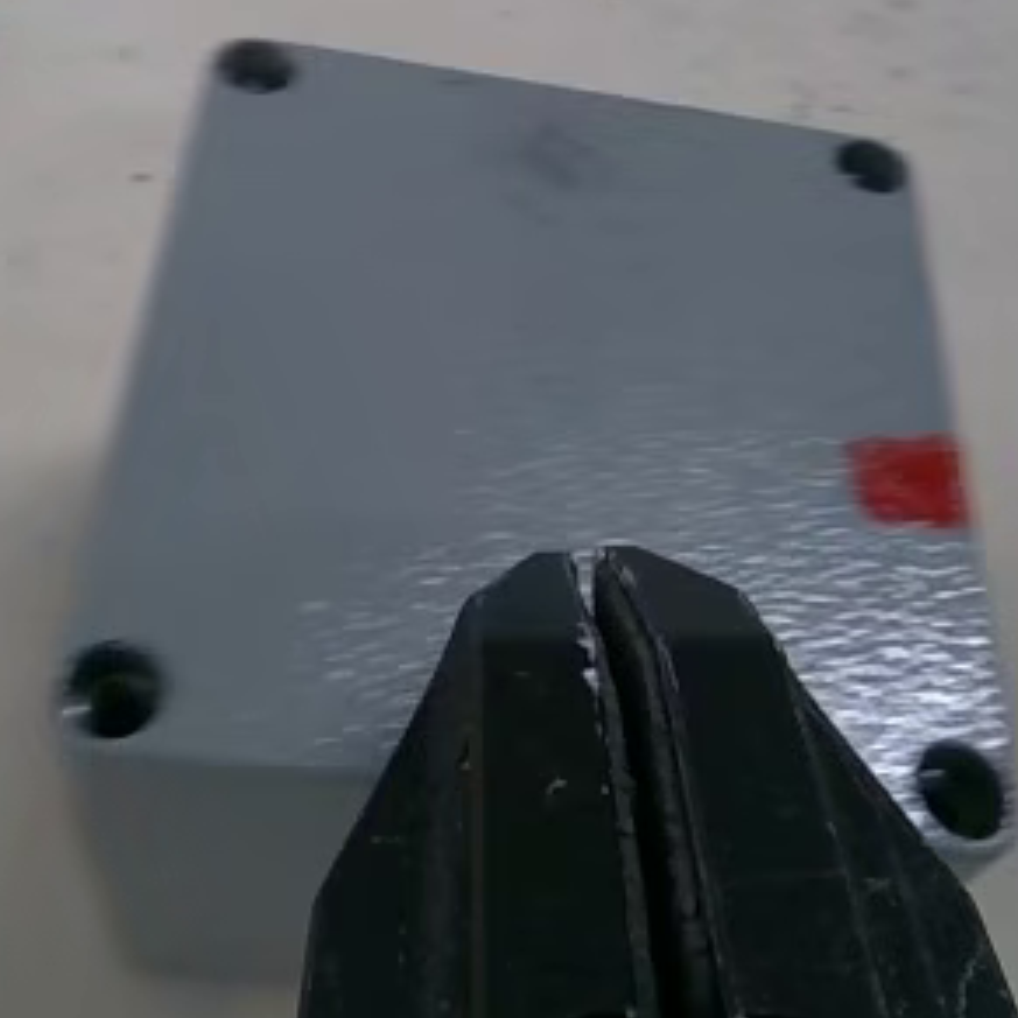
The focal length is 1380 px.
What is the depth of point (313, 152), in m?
0.125
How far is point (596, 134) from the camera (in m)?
0.132
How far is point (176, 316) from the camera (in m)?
0.113
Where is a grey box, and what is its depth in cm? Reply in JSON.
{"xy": [474, 327], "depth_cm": 11.6}
